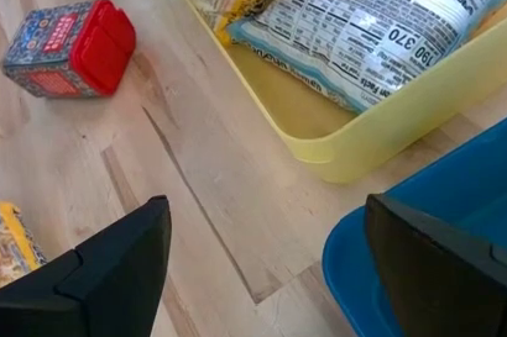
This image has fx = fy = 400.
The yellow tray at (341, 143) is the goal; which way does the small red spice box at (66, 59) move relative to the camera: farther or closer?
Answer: closer
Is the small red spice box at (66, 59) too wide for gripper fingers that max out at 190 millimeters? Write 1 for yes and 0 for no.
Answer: 0
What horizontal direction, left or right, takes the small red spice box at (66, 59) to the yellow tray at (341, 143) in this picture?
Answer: right
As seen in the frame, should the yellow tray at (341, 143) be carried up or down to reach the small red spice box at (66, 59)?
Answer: up
